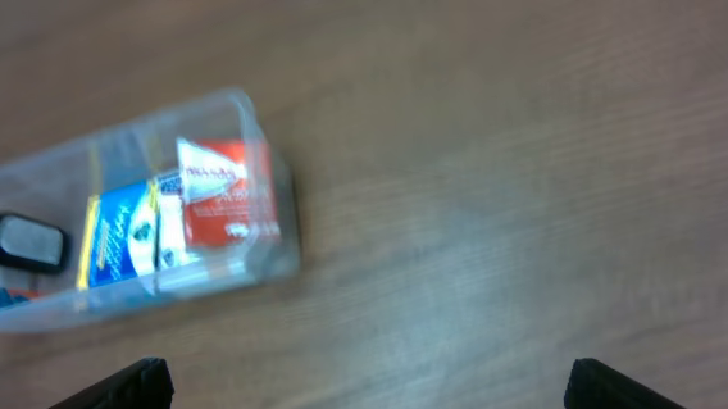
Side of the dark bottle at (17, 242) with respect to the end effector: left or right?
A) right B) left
B
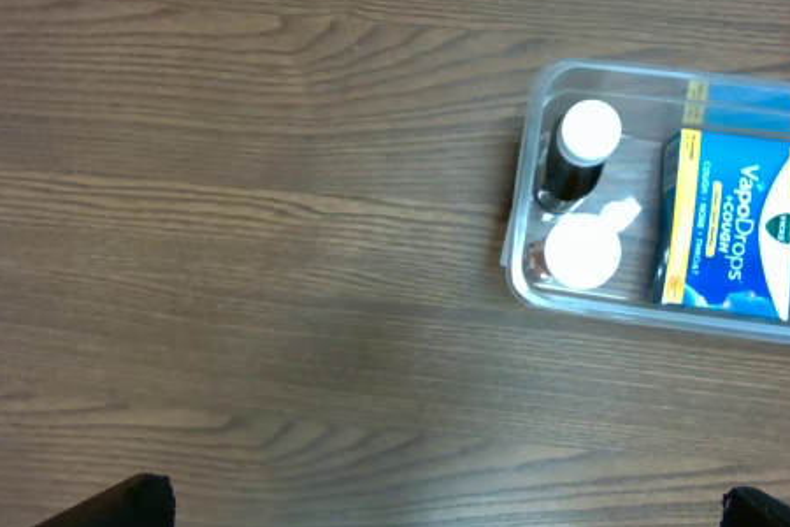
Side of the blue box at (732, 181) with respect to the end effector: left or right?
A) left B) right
B
